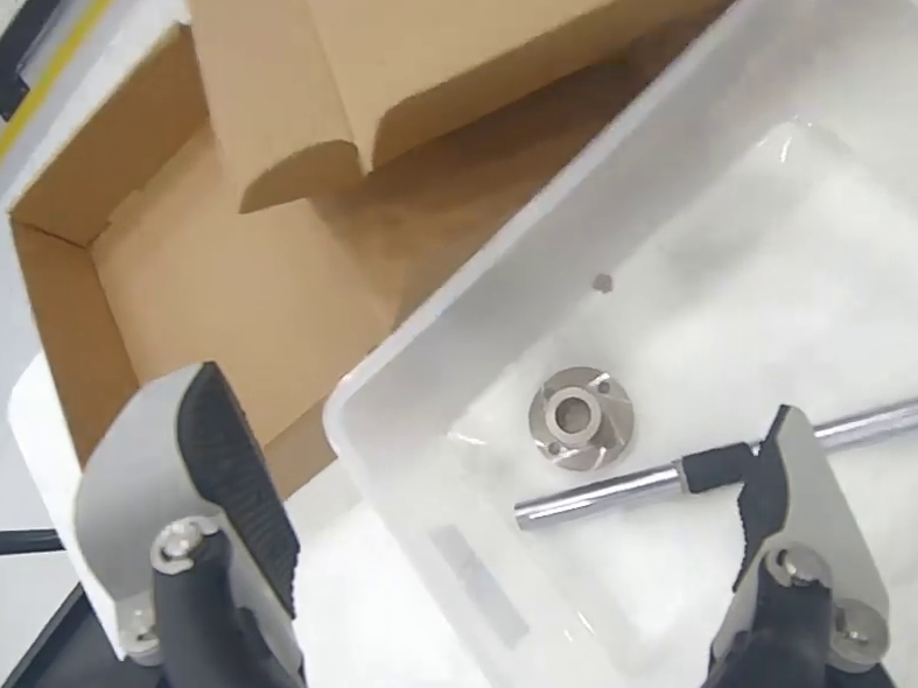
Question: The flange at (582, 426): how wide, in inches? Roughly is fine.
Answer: About 2 in

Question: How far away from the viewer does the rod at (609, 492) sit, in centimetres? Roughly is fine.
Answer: About 29 cm

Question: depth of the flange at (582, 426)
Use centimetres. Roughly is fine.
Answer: About 29 cm

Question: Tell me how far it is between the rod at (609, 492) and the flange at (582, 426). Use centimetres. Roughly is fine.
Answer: About 4 cm

